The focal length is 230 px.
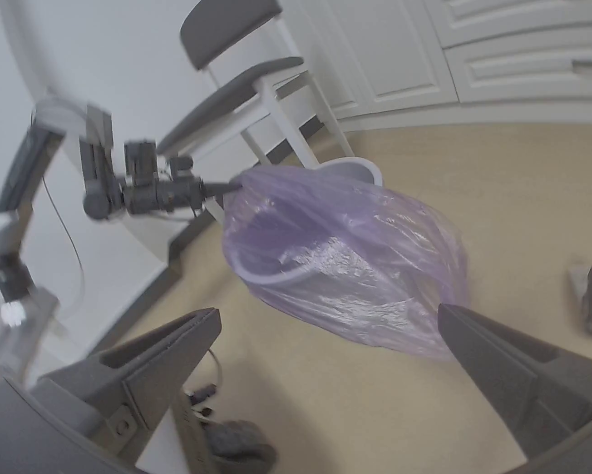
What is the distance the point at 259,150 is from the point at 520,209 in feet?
2.891

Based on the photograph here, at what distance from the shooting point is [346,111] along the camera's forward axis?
98.9 centimetres

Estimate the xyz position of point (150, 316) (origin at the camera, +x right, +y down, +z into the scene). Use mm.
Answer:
(-636, 363, 956)

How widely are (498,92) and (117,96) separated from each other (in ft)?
5.119

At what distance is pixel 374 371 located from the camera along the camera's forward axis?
343mm

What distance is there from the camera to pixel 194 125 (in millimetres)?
462

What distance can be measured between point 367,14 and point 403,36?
14.4 cm

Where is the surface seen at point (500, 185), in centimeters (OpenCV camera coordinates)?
(44.3, -9.5, 39.0)

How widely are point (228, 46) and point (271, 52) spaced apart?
476 millimetres

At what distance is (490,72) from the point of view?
0.400 meters

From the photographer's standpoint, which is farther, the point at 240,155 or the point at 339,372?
the point at 240,155

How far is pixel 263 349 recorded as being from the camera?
505 mm

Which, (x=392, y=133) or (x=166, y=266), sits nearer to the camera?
(x=392, y=133)

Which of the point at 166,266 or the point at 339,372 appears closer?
the point at 339,372

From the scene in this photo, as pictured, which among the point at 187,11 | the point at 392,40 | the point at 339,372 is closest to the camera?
the point at 339,372

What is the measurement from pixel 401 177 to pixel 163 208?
0.596m

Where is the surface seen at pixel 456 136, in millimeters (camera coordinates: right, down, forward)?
(502, -299, 584)

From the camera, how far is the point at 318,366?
406 mm

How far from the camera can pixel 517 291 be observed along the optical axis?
0.266 metres

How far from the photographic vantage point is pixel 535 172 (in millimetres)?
340

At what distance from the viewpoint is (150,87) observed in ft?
3.069

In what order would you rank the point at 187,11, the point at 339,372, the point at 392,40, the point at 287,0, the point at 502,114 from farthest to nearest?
the point at 187,11 → the point at 287,0 → the point at 392,40 → the point at 502,114 → the point at 339,372

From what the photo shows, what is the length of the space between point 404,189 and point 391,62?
0.459m
